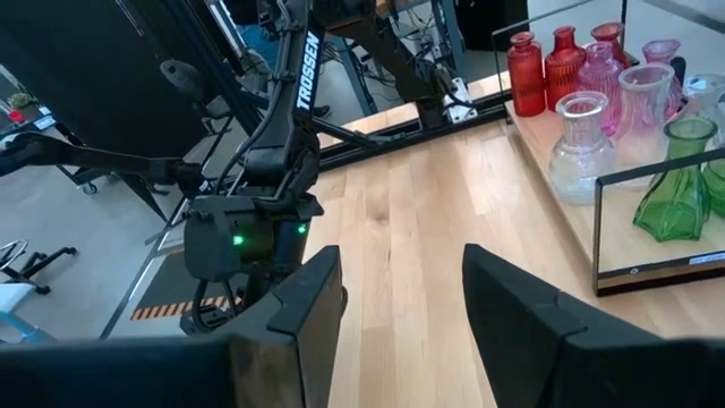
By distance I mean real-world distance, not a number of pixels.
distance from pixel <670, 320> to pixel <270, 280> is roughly 41cm
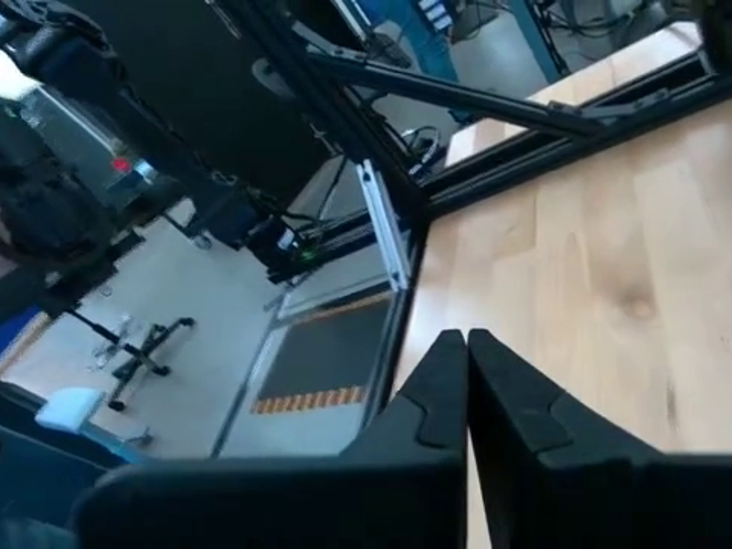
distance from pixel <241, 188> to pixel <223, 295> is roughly 252cm
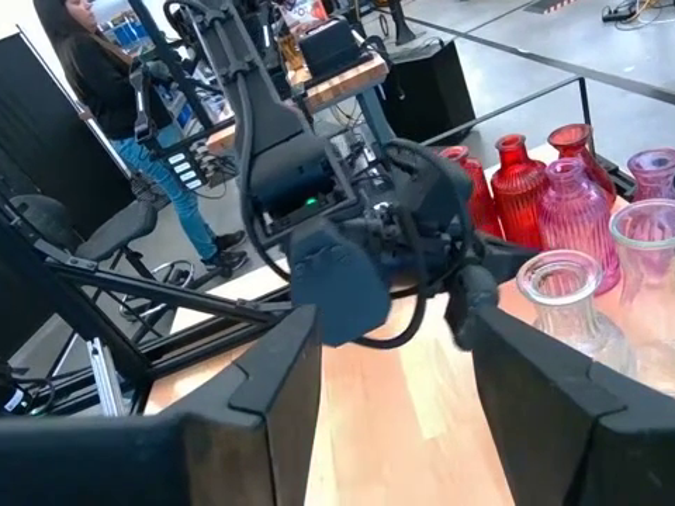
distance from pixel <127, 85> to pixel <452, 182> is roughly 218cm
